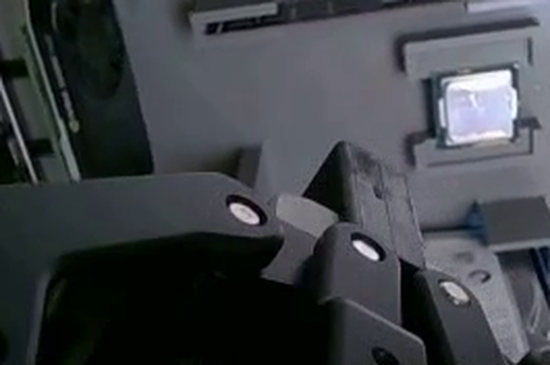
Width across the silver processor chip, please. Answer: The estimated width of the silver processor chip is 3.4 cm.
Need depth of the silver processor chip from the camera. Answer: The distance between the lens and the silver processor chip is 35.7 cm.
